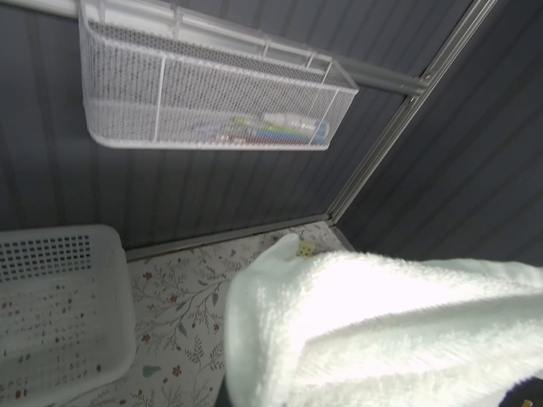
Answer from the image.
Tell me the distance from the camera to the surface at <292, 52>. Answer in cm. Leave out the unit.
46.7
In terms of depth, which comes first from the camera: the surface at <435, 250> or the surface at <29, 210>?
surface at <29, 210>
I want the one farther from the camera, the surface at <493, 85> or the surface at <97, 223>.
surface at <493, 85>
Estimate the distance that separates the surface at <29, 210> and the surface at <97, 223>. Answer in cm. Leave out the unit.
11.3
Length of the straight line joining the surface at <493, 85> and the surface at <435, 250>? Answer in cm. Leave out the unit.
39.3
